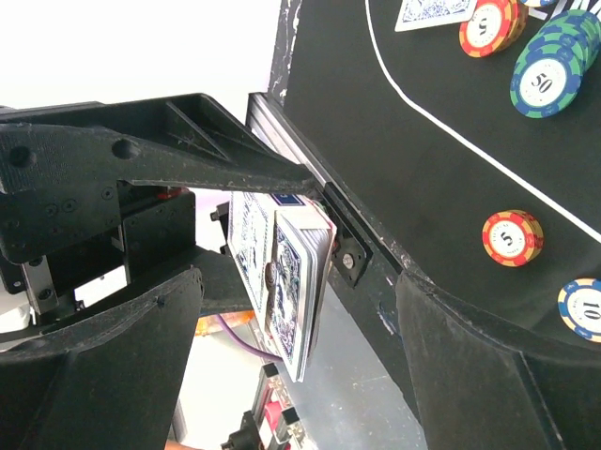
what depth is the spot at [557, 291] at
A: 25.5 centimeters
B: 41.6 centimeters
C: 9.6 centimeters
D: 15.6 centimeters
A
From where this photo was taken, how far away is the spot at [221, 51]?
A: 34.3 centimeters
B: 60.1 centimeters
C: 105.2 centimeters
B
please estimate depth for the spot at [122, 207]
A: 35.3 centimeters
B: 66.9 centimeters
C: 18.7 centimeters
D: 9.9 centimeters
C
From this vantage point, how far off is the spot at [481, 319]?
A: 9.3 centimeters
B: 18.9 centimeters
A
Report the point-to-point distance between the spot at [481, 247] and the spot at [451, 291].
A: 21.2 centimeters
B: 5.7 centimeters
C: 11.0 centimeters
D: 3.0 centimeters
B
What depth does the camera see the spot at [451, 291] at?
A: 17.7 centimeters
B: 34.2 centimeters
B
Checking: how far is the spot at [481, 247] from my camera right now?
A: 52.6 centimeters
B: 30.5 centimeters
B
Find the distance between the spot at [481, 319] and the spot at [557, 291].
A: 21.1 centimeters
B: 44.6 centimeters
A
